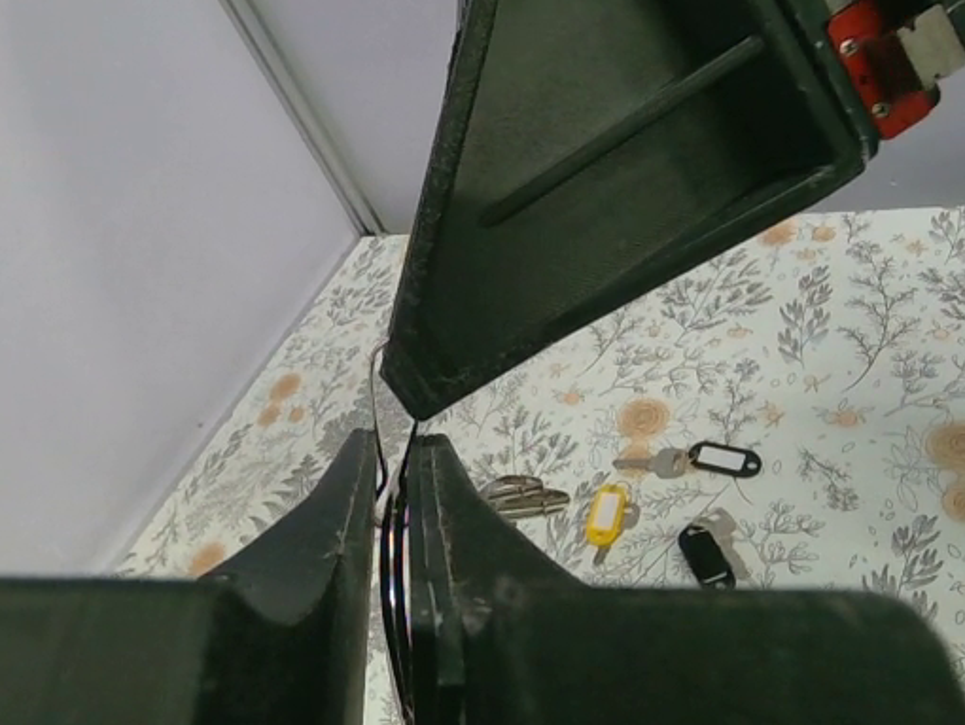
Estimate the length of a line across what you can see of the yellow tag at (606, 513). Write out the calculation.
Actual size ~ 4.6 cm
Edges: (600, 545), (612, 485)
Size in pixels = sqrt((612 - 600)**2 + (545 - 485)**2) = 61 px
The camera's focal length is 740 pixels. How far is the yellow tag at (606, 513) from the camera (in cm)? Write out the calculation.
Distance from the camera = focal length * actual size / size in pixels = 740 * 4.6 / 61 = 55.8 cm
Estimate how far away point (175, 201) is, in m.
0.80
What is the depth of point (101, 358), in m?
0.74
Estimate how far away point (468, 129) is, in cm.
11.7
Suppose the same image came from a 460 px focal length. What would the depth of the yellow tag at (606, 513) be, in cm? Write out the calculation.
Distance from the camera = focal length * actual size / size in pixels = 460 * 4.6 / 61 = 34.7 cm
